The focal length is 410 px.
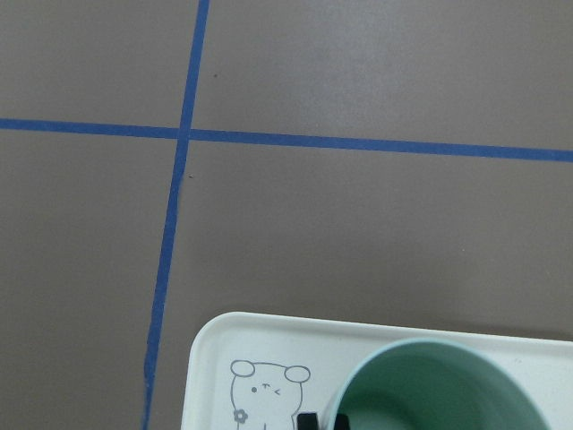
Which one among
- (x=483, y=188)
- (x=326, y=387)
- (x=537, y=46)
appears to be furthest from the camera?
(x=537, y=46)

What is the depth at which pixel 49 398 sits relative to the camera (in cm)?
32.2

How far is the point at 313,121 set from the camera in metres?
0.358

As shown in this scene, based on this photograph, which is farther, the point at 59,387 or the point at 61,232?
the point at 61,232

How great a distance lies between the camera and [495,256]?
1.077 ft

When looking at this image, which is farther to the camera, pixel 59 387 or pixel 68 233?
pixel 68 233

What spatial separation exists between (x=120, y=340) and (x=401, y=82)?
31.9cm

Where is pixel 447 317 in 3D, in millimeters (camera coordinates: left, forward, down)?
(-125, 321, 81)

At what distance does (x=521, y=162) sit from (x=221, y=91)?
0.262 m

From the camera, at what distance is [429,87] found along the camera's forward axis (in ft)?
1.178

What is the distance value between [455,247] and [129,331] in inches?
10.59

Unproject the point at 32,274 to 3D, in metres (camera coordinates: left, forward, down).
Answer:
(0.211, 0.342, 0.051)

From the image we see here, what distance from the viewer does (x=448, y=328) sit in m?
0.319

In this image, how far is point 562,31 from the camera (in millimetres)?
364

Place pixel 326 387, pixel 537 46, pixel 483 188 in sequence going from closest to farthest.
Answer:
pixel 326 387 < pixel 483 188 < pixel 537 46

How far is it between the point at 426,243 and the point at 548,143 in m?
0.135

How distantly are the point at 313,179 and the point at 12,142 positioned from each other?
269 mm

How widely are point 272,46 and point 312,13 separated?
0.048 metres

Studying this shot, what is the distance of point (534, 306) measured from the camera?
0.319m

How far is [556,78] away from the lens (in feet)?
1.166

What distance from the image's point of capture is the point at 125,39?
0.382 m

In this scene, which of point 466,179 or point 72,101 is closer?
point 466,179

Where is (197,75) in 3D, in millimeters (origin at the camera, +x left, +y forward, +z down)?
(80, 371, -124)
